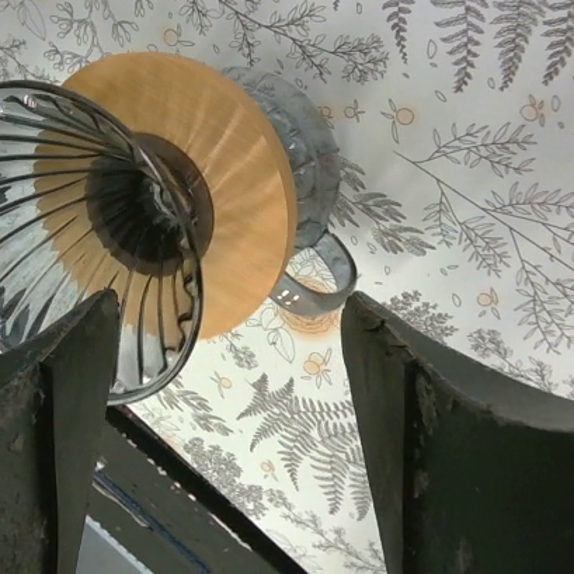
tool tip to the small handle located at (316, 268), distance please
183 millimeters
